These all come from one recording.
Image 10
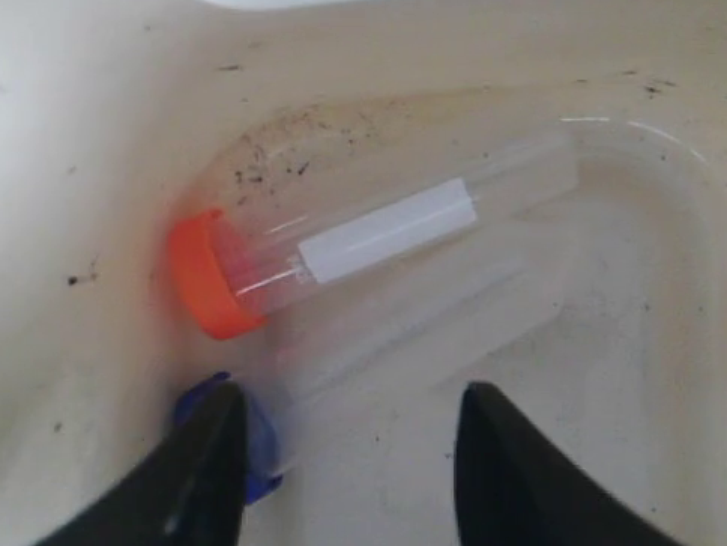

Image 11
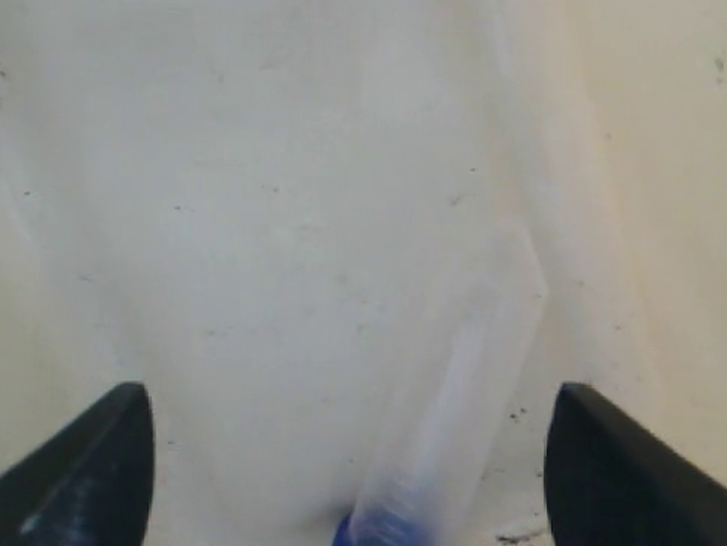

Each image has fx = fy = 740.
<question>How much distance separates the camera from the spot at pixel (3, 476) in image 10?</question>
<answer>Roughly 144 mm.</answer>
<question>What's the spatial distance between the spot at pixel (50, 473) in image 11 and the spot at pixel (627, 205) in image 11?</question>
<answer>Roughly 152 mm.</answer>
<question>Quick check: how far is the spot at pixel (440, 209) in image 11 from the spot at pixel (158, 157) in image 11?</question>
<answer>Roughly 72 mm.</answer>
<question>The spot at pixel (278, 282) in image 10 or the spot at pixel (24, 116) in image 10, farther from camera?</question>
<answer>The spot at pixel (278, 282) in image 10.</answer>
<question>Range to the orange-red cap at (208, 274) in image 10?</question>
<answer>Roughly 184 mm.</answer>
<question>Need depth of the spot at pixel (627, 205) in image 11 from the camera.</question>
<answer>Roughly 190 mm.</answer>
